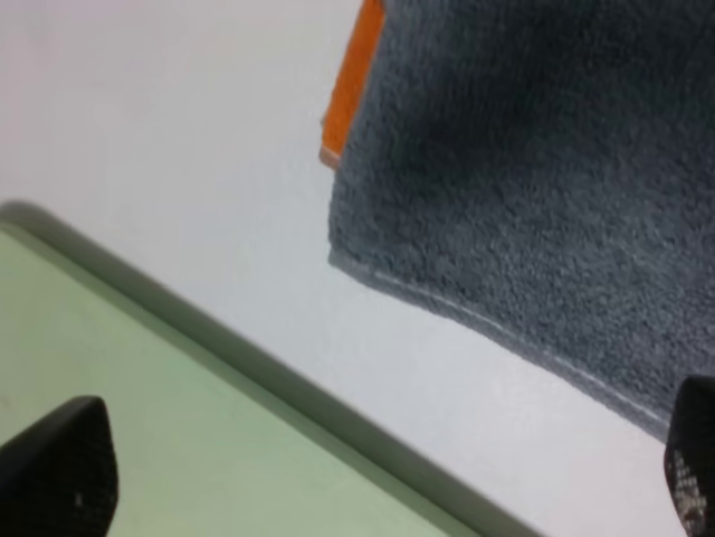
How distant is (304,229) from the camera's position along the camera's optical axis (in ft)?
0.749

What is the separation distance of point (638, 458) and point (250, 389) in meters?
0.138

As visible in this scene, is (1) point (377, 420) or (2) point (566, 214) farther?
(1) point (377, 420)

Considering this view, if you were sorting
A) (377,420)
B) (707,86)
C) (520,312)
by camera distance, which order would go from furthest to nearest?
(377,420) > (520,312) > (707,86)

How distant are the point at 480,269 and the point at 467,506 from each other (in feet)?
0.305

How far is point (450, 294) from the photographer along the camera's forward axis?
0.192 m

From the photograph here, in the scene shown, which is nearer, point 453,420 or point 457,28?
point 457,28

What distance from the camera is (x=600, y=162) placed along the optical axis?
0.541 ft

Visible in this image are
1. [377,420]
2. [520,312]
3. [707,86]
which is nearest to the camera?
[707,86]

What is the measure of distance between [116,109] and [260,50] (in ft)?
0.229

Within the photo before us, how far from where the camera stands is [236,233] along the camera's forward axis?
243mm

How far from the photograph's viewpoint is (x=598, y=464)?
0.674 ft

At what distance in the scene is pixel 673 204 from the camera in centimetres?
15.9

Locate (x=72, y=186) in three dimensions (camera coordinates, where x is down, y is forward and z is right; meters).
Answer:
(-0.031, 0.276, -0.115)

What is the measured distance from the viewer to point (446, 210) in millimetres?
185

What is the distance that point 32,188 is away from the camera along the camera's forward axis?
0.288m

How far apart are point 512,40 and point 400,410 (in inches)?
4.99

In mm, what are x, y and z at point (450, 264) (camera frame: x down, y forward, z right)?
(0, 190, 26)

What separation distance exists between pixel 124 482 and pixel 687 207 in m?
0.275

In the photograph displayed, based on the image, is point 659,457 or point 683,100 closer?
point 683,100

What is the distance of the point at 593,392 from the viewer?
0.183 metres

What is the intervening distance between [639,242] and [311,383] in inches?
5.09

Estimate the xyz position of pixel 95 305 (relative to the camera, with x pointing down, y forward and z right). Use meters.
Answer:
(0.018, 0.289, -0.110)
